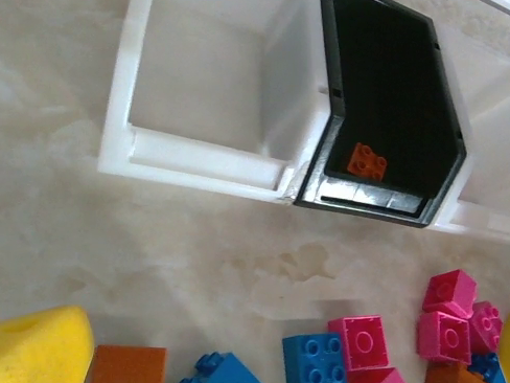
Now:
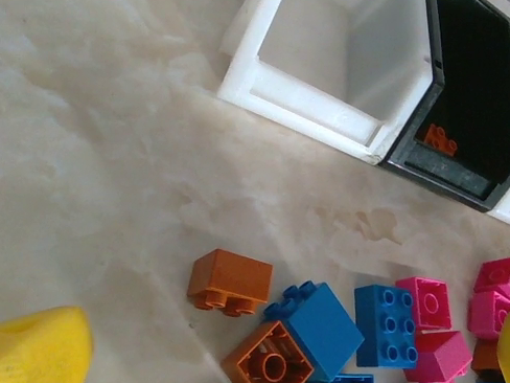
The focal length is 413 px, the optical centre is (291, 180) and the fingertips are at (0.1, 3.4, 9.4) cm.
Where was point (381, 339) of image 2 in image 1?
out of view
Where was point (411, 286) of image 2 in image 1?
[339, 328]
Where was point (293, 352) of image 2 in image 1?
out of view
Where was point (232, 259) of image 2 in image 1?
[117, 352]
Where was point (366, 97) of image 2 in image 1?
[274, 134]
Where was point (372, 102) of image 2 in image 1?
[279, 139]
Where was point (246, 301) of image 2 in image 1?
out of view
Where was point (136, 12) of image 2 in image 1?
[7, 88]
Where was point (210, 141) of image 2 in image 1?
[106, 214]
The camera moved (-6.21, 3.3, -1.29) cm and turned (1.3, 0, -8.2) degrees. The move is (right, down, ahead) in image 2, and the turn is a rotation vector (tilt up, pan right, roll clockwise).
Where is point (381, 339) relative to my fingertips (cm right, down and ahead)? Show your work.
Match in image 1: out of view, so can't triangulate
Depth ≈ 24.5 cm
Right of the camera = (x - centre x) × depth / focal length = (381 - 291) × 24.5 / 413 = 5.3 cm
Down from the camera = (y - centre y) × depth / focal length = (339 - 180) × 24.5 / 413 = 9.4 cm
Offset = (right, down, depth) - fingertips = (5.3, 9.4, 24.5) - (0.1, 3.4, 9.4) = (5.2, 6.0, 15.1) cm
Is that point where the fingertips would close? no
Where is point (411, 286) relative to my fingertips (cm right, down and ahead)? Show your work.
Match in image 1: (339, 328)
Lens distortion: small
With the camera's turn undone = (339, 328) rotated by (-1.3, 0, 8.2) degrees = (317, 344)
Parallax in x = 317 - 411 = -94 px
Pixels from centre = 317 - 291 = 26 px
Depth = (focal length × move right - pixels from centre × move ahead) / parallax = (413 × (-6.21) - 26 × (-1.29)) / (-94) = (-2564.73 - (-33.54)) / (-94) = -2531.19 / (-94) = 26.9 cm
Right of the camera = (x - centre x) × depth / focal length = (411 - 291) × 26.9 / 413 = 7.8 cm
Down from the camera = (y - centre y) × depth / focal length = (286 - 180) × 26.9 / 413 = 6.9 cm
Offset = (right, down, depth) - fingertips = (7.8, 6.9, 26.9) - (0.1, 3.4, 9.4) = (7.7, 3.5, 17.5) cm
Is that point where the fingertips would close? no
